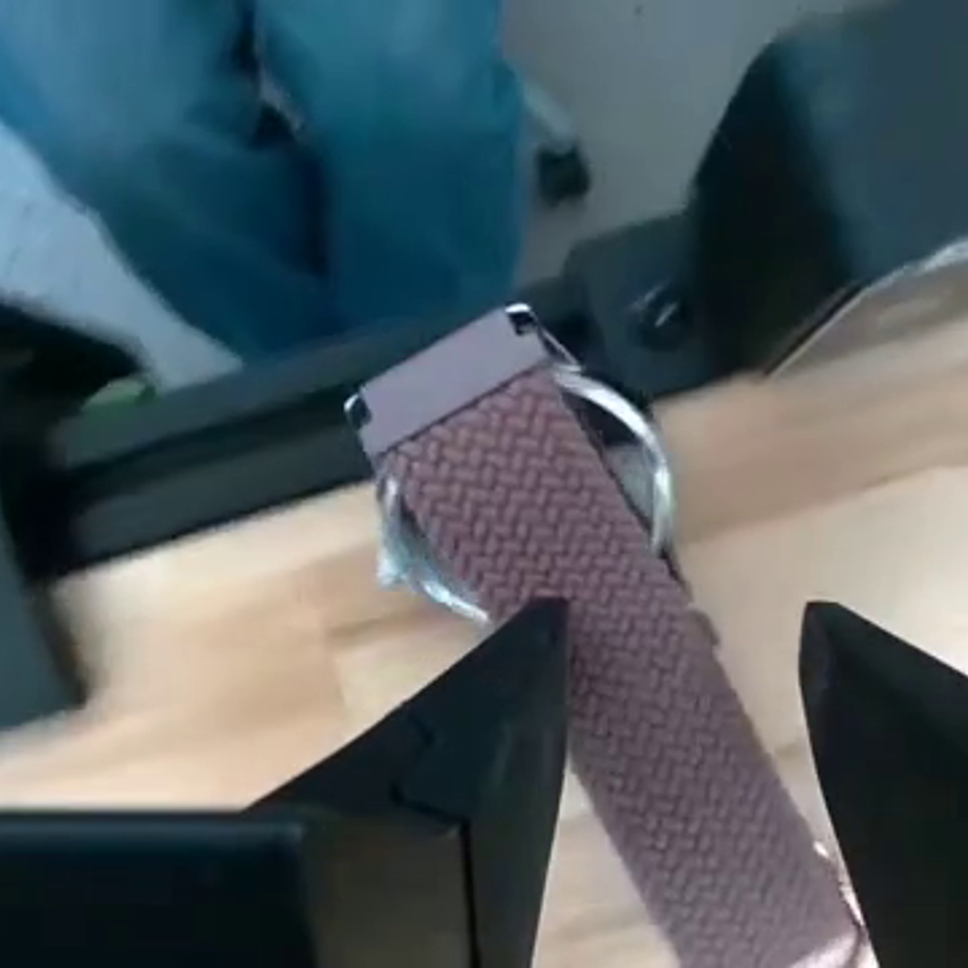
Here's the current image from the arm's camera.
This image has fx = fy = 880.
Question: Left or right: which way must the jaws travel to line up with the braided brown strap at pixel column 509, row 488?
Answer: Left

